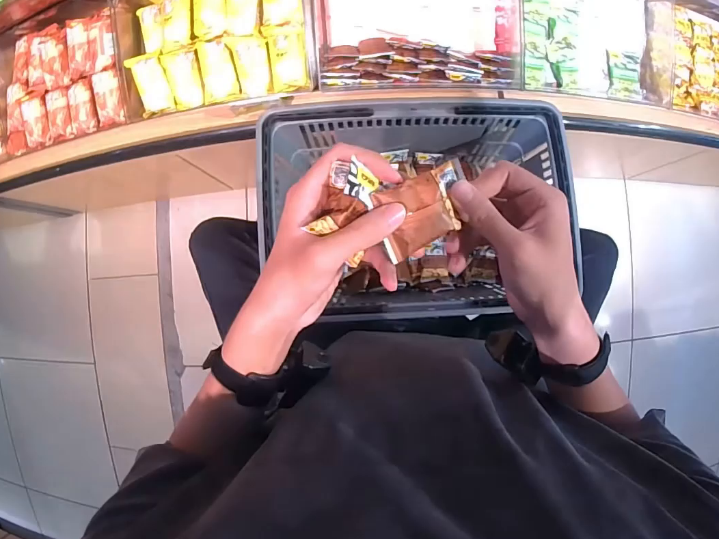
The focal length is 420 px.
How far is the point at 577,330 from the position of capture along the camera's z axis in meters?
0.290

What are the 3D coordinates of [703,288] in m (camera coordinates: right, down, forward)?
(1.260, 0.052, 1.155)

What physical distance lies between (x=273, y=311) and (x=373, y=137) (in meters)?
0.478

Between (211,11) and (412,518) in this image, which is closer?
(412,518)

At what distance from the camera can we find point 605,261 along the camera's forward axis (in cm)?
63.6

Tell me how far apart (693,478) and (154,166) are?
1.376 meters

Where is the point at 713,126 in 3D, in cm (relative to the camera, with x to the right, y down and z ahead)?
(74.1, -30.7, 60.7)

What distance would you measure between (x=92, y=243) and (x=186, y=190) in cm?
37.1

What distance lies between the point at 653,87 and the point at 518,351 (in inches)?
24.47

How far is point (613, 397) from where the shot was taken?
325 millimetres

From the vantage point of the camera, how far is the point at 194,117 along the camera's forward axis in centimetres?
61.1

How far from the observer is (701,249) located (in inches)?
45.66

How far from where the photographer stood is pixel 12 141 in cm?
54.6

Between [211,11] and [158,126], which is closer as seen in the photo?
[211,11]

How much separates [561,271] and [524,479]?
14.6 cm

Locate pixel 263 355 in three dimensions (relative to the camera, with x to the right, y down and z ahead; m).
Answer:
(-0.078, 0.070, 0.331)

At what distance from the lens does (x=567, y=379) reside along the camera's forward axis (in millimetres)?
327

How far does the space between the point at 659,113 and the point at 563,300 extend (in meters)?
0.624

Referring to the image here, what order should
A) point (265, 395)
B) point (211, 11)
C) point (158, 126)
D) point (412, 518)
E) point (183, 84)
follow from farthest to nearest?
1. point (158, 126)
2. point (183, 84)
3. point (211, 11)
4. point (265, 395)
5. point (412, 518)

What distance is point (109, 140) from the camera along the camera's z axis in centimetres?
62.6

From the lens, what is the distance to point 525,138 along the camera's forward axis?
0.688 meters

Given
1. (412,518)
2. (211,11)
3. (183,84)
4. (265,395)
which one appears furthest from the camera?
(183,84)
